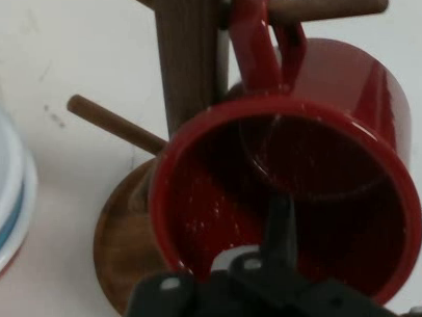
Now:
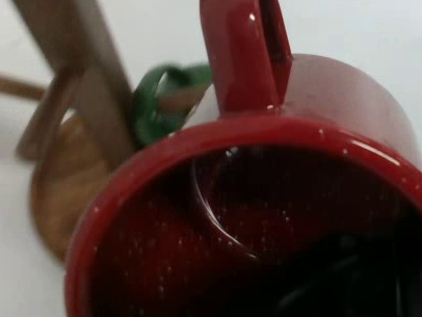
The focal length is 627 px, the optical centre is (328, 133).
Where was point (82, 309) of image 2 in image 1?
moved
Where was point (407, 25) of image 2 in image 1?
out of view
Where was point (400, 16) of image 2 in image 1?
out of view
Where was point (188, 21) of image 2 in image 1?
hidden
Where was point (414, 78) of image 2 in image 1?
out of view
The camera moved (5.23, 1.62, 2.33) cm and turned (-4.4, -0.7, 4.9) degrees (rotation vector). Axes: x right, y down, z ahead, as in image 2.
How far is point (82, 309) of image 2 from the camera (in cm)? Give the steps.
In image 1: it moved, so can't triangulate
Depth by eye ~ 14.1 cm
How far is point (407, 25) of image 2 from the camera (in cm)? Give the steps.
In image 1: out of view, so can't triangulate
Depth by eye ~ 51.9 cm
